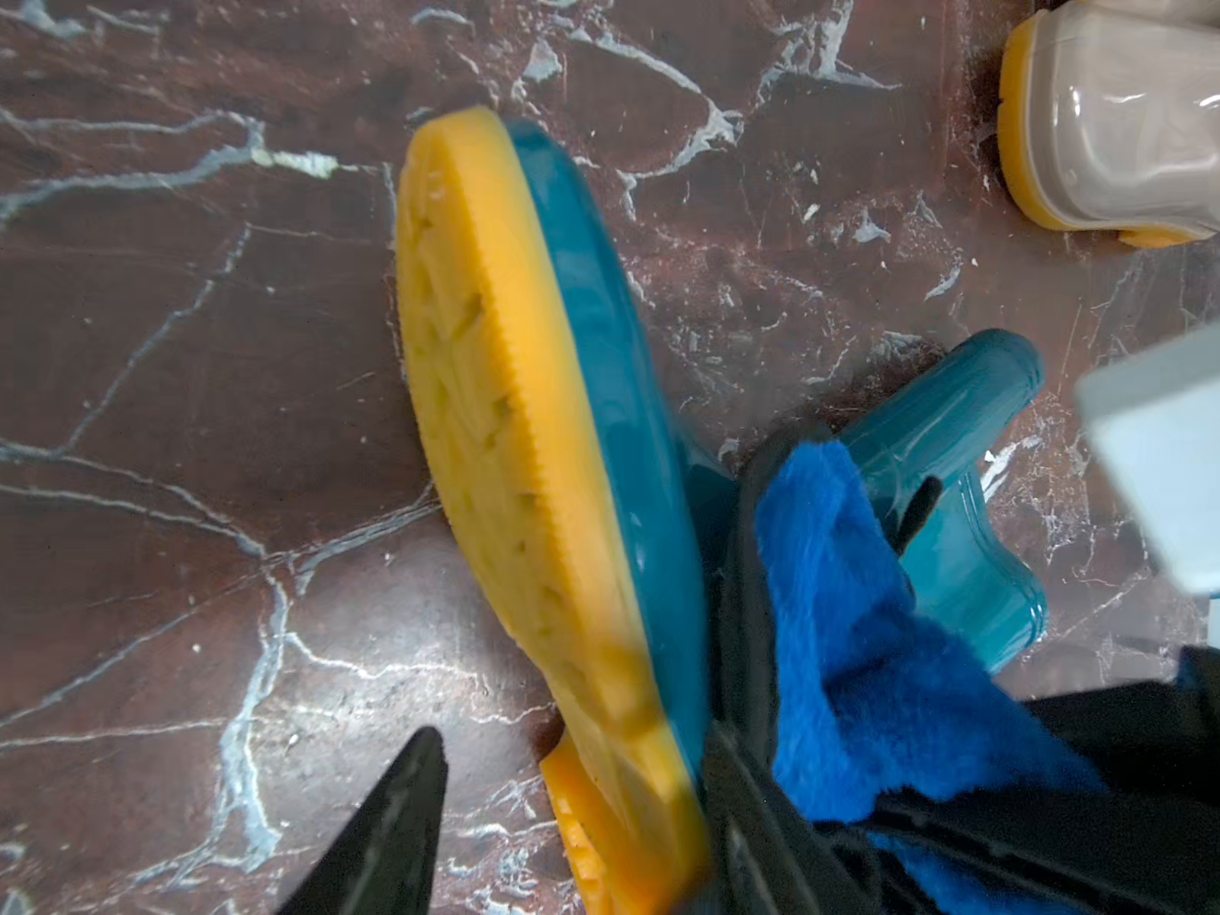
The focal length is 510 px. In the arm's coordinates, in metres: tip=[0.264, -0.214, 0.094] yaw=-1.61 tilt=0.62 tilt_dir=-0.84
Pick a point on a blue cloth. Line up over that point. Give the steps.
Blue cloth: at (897, 716)
Where the gripper would land: (460, 610)
Offset right in the picture ≈ 0.069 m
Offset up in the picture ≈ -0.003 m
Picture right, in the arm's axes = (cos(yaw), sin(yaw)) = (cos(-1.61), sin(-1.61)) = (-0.039, -0.999)
Picture up, in the arm's axes = (-sin(yaw), cos(yaw)) = (0.999, -0.039)
Move = offset right × picture right + offset up × picture up = 0.069 × (-0.039, -0.999) + (-0.003) × (0.999, -0.039) = (-0.006, -0.069) m
Target = tip + move = (0.264, -0.214) + (-0.006, -0.069) = (0.258, -0.283) m
Distance to move = √((-0.006)² + (-0.069)²) = 0.069 m
Lined up already (within 0.02 m)? 0.069 ≥ 0.02, so no
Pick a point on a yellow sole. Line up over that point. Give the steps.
Yellow sole: at (1009, 144)
Where the gripper would land: (460, 610)
Offset right in the picture ≈ 0.276 m
Offset up in the picture ≈ 0.190 m
Picture right, in the arm's axes = (cos(yaw), sin(yaw)) = (cos(-1.61), sin(-1.61)) = (-0.039, -0.999)
Picture up, in the arm's axes = (-sin(yaw), cos(yaw)) = (0.999, -0.039)
Move = offset right × picture right + offset up × picture up = 0.276 × (-0.039, -0.999) + 0.190 × (0.999, -0.039) = (0.179, -0.283) m
Target = tip + move = (0.264, -0.214) + (0.179, -0.283) = (0.443, -0.497) m
Distance to move = √(0.179² + (-0.283)²) = 0.335 m
Lined up already (within 0.02 m)? 0.335 ≥ 0.02, so no
